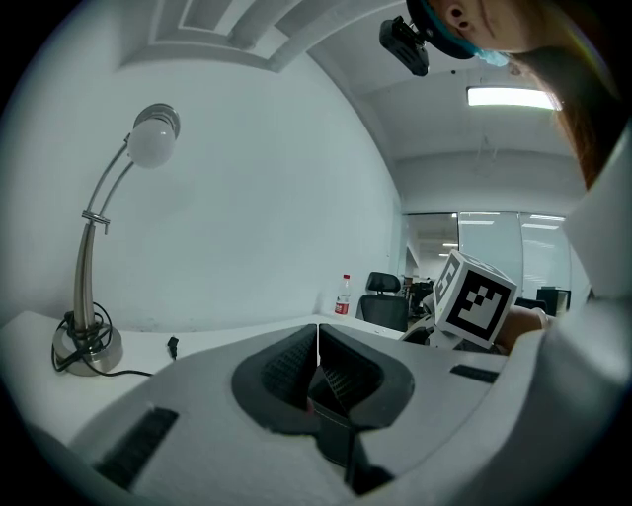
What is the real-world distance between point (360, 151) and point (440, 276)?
1279 mm

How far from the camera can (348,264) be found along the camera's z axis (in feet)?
3.172

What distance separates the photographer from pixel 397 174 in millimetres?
2535

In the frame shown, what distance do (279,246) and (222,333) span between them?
13.96 inches

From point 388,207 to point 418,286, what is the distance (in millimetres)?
2620

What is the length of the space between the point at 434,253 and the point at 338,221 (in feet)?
13.414

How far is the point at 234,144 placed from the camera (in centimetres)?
39.1

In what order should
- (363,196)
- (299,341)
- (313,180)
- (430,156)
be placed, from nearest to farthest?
(299,341) → (313,180) → (363,196) → (430,156)

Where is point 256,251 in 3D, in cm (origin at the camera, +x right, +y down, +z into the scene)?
(-20.6, -0.2, 48.8)

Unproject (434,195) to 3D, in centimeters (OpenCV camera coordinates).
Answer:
(207.2, -101.0, 214.4)

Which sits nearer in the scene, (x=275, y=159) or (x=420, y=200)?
(x=275, y=159)

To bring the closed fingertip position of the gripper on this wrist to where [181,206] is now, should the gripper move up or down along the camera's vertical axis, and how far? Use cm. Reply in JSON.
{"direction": "up", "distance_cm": 17.7}

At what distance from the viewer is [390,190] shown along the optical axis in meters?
1.767

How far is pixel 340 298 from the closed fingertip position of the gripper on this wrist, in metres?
0.622

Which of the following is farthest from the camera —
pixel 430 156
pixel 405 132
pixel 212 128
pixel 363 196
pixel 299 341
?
pixel 430 156

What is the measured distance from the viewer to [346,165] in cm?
89.3

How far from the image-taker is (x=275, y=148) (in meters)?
0.507

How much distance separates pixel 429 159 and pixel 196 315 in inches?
144.27

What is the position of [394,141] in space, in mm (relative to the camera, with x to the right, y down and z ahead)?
(1400, -1990, 2143)

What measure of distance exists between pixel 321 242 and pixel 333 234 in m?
0.112

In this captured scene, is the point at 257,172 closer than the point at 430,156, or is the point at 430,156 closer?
the point at 257,172

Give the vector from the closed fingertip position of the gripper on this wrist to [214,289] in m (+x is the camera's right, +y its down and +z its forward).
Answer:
(-0.312, 0.057, 0.278)

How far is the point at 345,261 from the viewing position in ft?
3.063

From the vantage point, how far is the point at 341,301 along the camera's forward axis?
693 mm

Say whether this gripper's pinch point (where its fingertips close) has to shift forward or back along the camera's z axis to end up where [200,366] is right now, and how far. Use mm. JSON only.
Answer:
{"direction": "back", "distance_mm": 66}

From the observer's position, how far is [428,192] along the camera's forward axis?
2207 mm

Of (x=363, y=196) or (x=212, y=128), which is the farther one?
(x=363, y=196)
